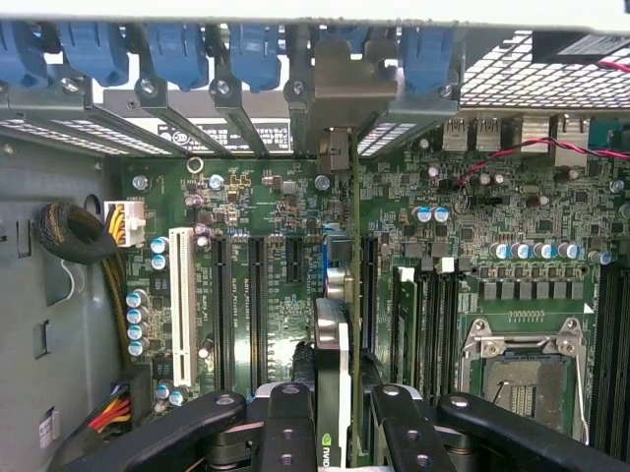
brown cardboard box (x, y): can't see any brown cardboard box
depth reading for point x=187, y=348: 20.9 centimetres
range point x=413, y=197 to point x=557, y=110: 7.9 centimetres
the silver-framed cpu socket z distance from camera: 22.8 centimetres
